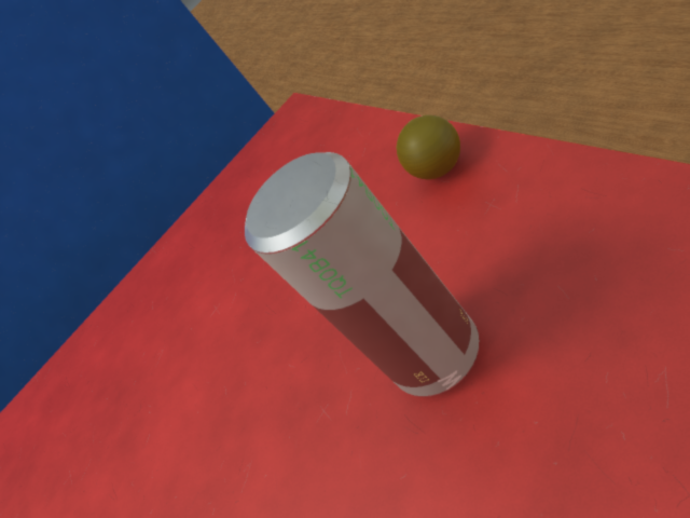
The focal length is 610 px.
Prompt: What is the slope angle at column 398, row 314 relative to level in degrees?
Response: 90

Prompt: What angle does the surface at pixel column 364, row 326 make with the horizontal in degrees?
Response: 90

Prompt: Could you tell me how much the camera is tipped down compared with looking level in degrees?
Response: 37

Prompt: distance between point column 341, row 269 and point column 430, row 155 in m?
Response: 0.173

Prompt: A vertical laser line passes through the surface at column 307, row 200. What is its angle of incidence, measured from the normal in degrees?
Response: 0

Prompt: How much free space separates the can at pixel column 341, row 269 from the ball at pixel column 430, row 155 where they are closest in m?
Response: 0.101

